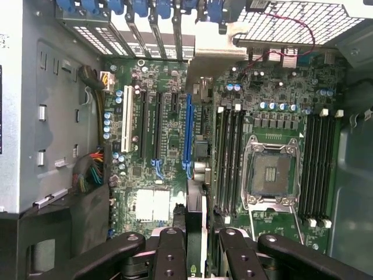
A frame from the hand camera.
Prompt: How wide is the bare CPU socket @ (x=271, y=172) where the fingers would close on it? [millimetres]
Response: 56

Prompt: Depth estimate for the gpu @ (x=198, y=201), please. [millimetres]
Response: 136

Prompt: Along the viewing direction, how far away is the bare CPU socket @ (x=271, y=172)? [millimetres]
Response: 312

